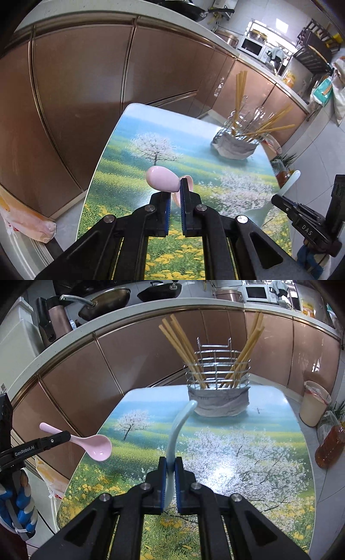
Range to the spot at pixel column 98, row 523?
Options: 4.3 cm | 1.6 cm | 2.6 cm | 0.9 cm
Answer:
4.3 cm
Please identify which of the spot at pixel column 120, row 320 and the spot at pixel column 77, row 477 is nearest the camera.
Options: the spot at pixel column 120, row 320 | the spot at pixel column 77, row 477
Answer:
the spot at pixel column 77, row 477
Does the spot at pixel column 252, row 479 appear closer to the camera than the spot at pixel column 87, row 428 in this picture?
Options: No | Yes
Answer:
Yes
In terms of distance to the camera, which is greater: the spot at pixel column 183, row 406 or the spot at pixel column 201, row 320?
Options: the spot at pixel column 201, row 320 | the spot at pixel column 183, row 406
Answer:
the spot at pixel column 201, row 320
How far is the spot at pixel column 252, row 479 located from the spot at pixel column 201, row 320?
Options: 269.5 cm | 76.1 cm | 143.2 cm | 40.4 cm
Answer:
76.1 cm
